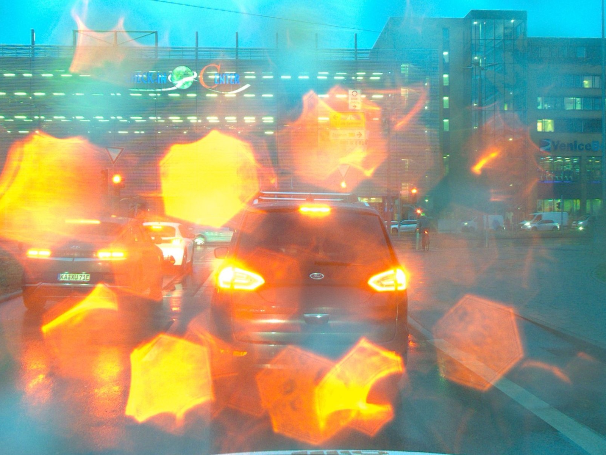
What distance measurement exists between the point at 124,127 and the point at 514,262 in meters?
16.6

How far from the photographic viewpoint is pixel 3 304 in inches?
433

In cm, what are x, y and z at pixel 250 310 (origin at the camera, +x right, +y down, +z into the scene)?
(-44, 65, 507)

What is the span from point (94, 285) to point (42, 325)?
3.23 feet

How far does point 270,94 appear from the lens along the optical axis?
27.2 metres

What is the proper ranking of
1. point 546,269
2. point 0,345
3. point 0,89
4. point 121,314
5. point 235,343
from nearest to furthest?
point 235,343, point 0,345, point 121,314, point 546,269, point 0,89

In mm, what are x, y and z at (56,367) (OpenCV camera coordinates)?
(-3949, 2127, 9840)

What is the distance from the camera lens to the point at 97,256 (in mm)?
10146

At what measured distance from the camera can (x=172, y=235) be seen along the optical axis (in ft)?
59.7

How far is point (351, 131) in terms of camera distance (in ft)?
90.2

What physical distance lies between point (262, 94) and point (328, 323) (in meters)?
23.1

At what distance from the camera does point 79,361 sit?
392 inches

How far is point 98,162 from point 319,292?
22658 millimetres

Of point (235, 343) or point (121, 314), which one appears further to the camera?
point (121, 314)

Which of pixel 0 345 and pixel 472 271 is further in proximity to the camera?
pixel 472 271

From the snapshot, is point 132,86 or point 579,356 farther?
point 132,86

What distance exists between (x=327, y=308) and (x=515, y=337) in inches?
174

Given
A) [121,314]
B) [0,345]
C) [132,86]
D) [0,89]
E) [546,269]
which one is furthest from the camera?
[0,89]

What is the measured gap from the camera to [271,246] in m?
5.16

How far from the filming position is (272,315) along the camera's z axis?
504cm

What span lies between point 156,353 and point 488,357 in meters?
3.93

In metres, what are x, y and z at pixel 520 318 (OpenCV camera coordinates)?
(3.47, 1.37, 9.71)

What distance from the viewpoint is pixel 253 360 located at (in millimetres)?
4997
